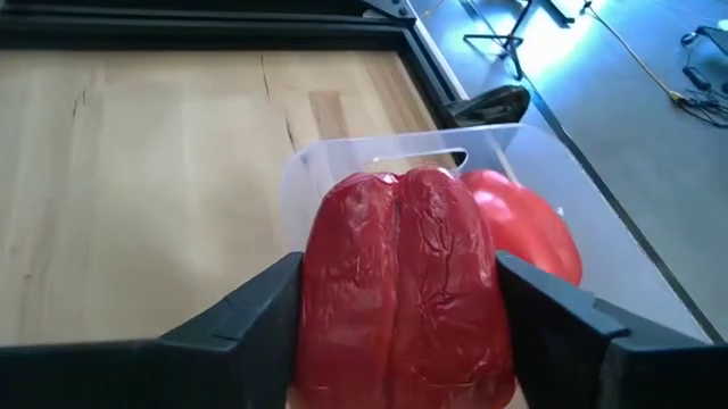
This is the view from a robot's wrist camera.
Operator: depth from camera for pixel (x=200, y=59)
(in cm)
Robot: 27.8 cm
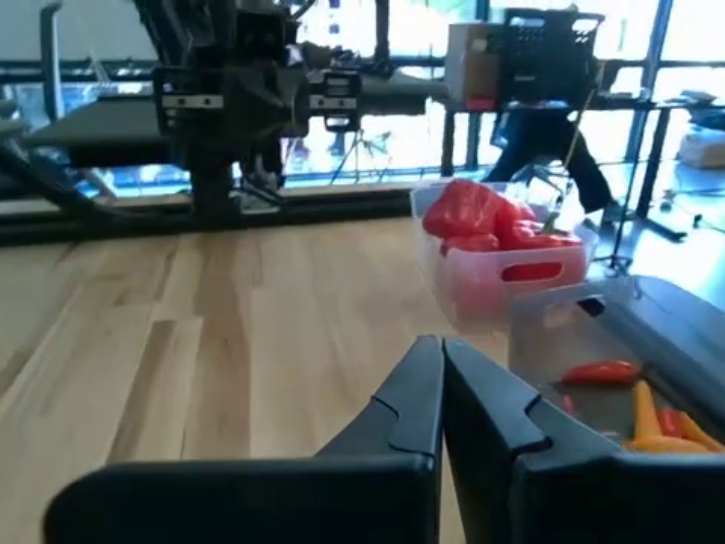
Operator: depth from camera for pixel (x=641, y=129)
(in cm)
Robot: 331.7 cm
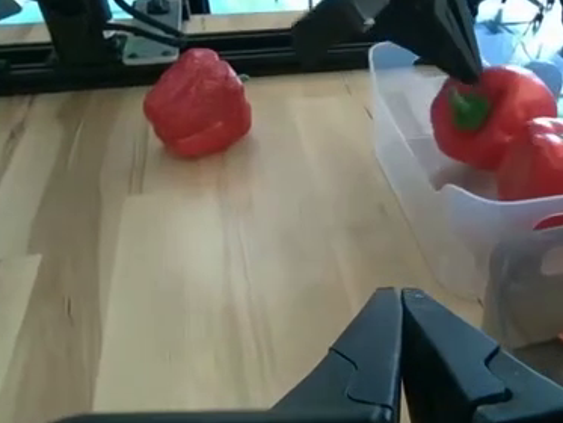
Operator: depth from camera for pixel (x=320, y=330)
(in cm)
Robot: 26.9 cm
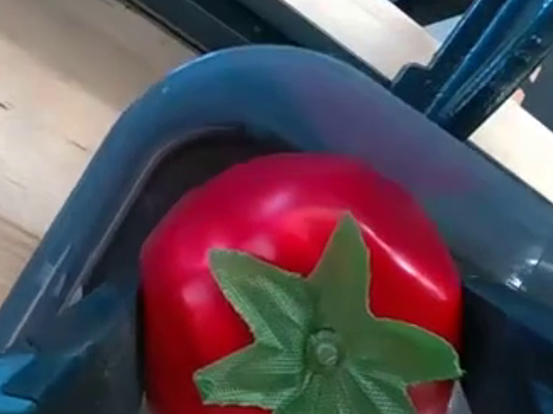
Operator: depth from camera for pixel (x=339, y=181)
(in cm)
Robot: 9.4 cm
